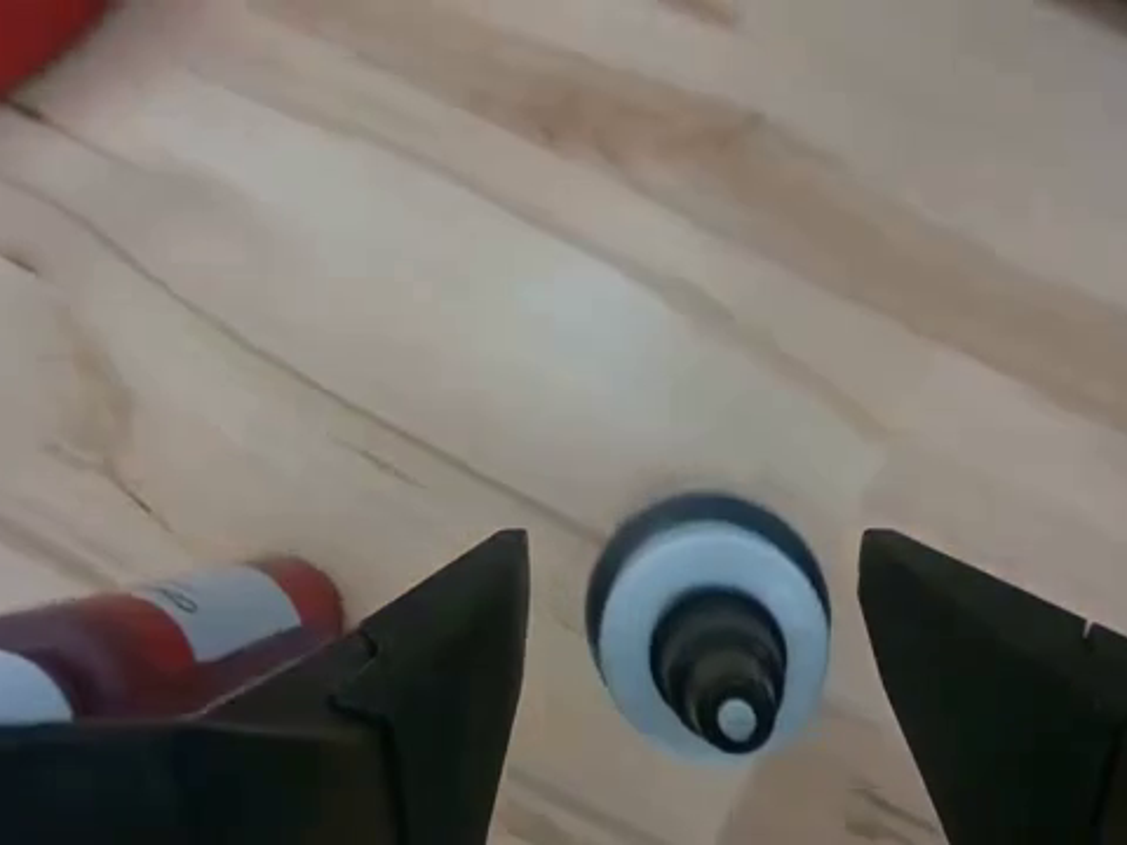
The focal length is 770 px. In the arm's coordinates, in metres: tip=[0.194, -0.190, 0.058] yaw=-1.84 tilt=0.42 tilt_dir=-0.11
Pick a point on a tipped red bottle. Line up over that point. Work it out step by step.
Tipped red bottle: pixel (127, 634)
Going straight down, the gripper lands at: (689, 521)
Error right in the picture ≈ -0.093 m
Error up in the picture ≈ -0.015 m
Picture right, in the arm's axes = (cos(yaw), sin(yaw)) = (cos(-1.84), sin(-1.84)) = (-0.266, -0.964)
Picture up, in the arm's axes = (-sin(yaw), cos(yaw)) = (0.964, -0.266)
Move = error right × picture right + error up × picture up = -0.093 × (-0.266, -0.964) + (-0.015) × (0.964, -0.266) = (0.010, 0.094) m
Target = tip + move = (0.194, -0.190) + (0.010, 0.094) = (0.204, -0.096) m
Length of the move = √(0.010² + 0.094²) = 0.095 m
Lined up to begin with (within 0.02 m)? 0.095 ≥ 0.02, so no
